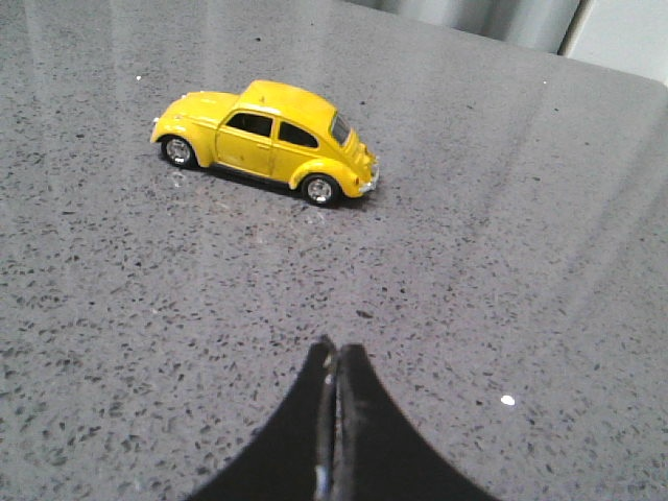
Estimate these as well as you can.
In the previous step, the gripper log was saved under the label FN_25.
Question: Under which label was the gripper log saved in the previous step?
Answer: FN_25

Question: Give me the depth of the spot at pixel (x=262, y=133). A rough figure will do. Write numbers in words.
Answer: Nine inches.

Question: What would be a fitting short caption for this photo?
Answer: A yellow toy car sits on a speckled gray surface in front of a gripper.

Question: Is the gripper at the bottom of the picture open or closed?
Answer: The gripper looks closed, with its dark fingers together.

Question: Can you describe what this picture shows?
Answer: A small yellow toy car with a rounded roof rests on a shiny, speckled gray surface, with dark gripper fingers pointing toward it from the bottom edge.

